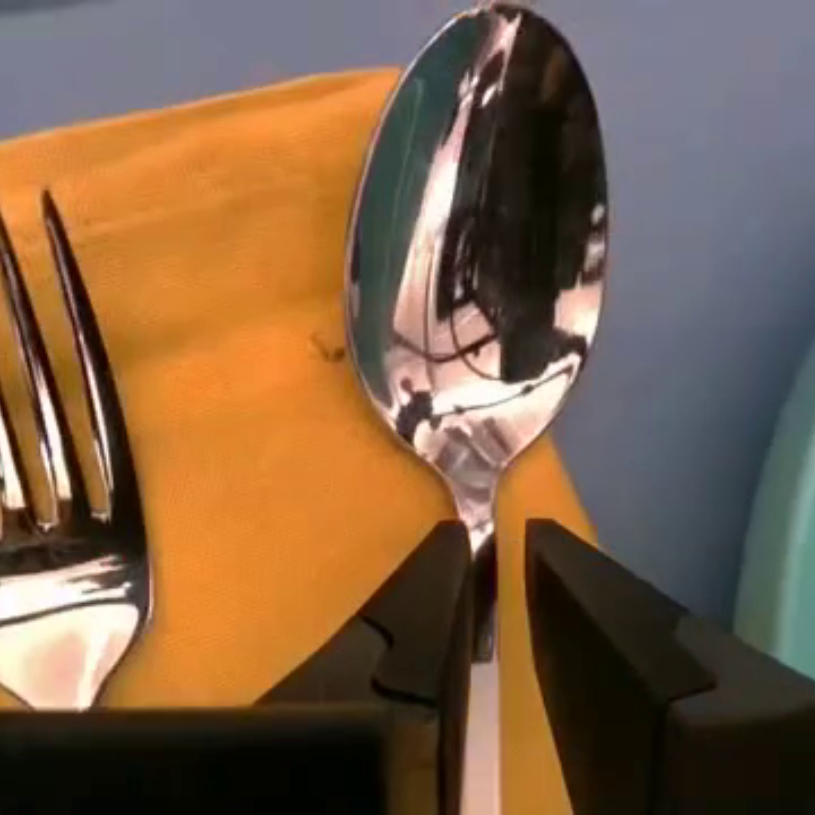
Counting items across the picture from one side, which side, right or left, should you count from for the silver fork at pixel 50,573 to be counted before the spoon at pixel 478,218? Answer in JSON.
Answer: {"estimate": "left"}
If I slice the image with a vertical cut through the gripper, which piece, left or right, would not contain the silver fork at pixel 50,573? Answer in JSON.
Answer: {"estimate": "right"}
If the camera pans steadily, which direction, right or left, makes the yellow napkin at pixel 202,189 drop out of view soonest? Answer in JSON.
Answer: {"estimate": "right"}
